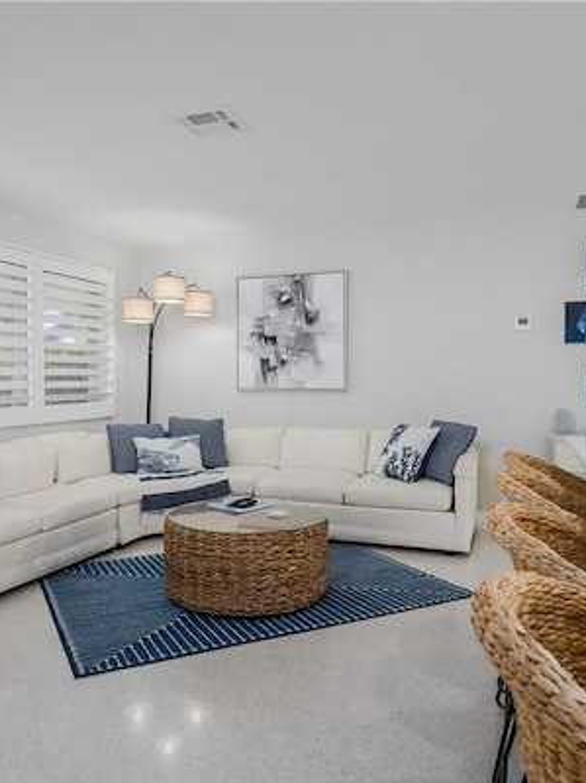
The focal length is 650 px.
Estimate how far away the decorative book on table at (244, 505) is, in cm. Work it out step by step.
Edges: (206, 505), (274, 505)
Physical size ~ 40.4 cm
Size in pixels = 274 - 206 = 68 px
Distance = focal length * physical size / size in pixels = 650 * 40.4 / 68 = 386.2 cm
